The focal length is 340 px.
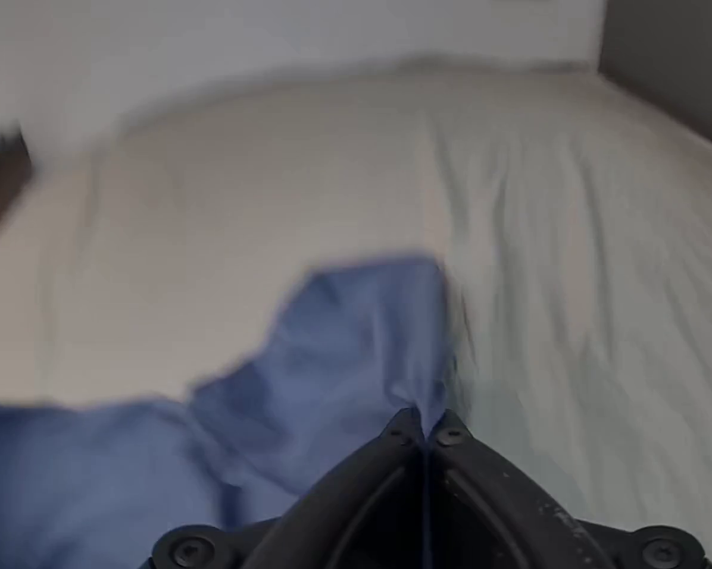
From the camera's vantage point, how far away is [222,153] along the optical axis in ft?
1.770

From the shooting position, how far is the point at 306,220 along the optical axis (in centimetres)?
33.4

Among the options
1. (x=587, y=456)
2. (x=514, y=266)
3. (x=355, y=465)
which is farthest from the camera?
(x=514, y=266)

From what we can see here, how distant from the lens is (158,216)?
42.1 centimetres

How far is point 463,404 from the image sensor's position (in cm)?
17.5

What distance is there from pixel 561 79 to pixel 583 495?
0.931 meters

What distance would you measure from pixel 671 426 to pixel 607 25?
1.040 m

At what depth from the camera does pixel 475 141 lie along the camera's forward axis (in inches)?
15.94

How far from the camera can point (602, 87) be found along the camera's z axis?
58.9 cm

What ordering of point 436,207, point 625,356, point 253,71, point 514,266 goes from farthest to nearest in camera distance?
point 253,71
point 436,207
point 514,266
point 625,356

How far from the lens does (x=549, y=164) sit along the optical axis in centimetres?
33.8

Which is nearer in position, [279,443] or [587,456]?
[587,456]

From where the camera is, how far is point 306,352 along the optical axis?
0.204m

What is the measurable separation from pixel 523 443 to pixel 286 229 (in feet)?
0.901

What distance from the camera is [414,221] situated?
0.300 meters

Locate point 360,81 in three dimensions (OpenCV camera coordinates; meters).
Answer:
(-0.011, -0.518, 0.769)

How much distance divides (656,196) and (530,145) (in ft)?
0.591

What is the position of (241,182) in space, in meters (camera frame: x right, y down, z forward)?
(-0.159, -0.133, 0.431)

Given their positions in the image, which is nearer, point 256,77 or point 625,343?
point 625,343

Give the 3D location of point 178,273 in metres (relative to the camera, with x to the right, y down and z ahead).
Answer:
(-0.182, -0.009, 0.320)

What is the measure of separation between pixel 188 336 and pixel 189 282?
67mm

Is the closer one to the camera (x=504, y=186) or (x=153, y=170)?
(x=504, y=186)

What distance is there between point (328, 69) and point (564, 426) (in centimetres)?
99.2
